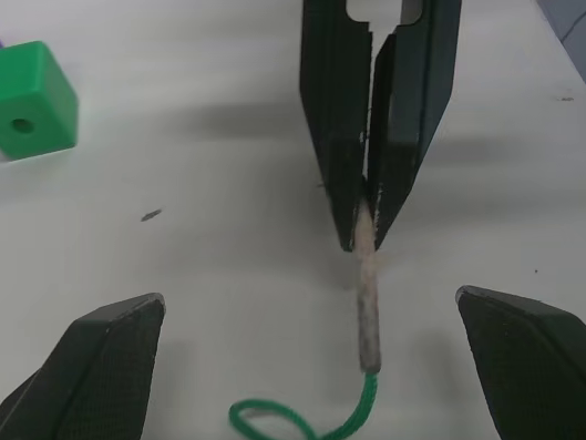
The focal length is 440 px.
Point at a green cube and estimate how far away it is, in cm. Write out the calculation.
Pixel: (22, 98)
Endpoints: (9, 47), (32, 155)
Apparent size = sqrt((32 - 9)^2 + (155 - 47)^2) = 110 px
True size: about 4.0 cm
Depth = focal length * true size / apparent size = 440 * 4.0 / 110 = 16.0 cm
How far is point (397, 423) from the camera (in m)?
0.11
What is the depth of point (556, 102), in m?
0.16
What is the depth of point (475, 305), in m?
0.09
